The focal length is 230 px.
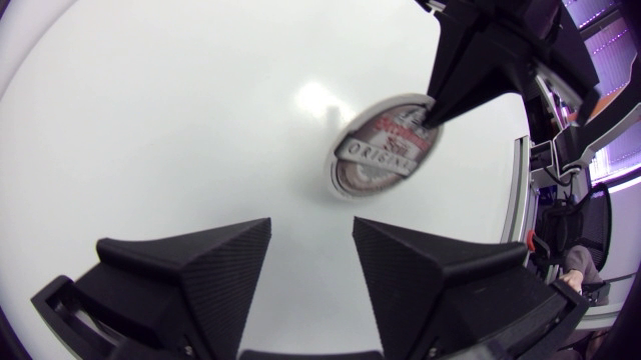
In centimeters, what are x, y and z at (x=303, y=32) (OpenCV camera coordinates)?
(-0.7, -15.6, 24.1)

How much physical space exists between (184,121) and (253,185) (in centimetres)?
8.6

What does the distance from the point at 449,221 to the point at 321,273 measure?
17.0cm

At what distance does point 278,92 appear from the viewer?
8.34 inches

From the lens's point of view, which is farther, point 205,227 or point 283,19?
point 283,19

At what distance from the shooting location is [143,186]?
15.6 centimetres

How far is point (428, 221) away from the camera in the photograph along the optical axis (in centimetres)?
22.4

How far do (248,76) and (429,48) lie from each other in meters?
0.301

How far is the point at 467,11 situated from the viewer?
0.092m

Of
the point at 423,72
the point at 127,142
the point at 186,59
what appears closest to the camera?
the point at 127,142

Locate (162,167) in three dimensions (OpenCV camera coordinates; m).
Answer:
(-0.125, 0.004, 0.165)

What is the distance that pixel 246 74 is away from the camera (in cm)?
20.7

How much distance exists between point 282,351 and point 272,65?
10.98 inches

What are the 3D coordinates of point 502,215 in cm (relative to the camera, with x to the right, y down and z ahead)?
(32.6, 9.0, 27.4)

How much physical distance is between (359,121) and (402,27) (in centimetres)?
29.6

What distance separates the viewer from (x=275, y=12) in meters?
0.239

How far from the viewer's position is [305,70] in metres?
0.227

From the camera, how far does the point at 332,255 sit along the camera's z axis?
18.7cm

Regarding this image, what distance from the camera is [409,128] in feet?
0.450

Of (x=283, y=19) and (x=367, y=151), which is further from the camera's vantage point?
(x=283, y=19)

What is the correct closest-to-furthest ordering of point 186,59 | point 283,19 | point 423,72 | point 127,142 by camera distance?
1. point 127,142
2. point 186,59
3. point 283,19
4. point 423,72

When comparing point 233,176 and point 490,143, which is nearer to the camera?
point 233,176

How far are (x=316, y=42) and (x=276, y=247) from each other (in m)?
0.224
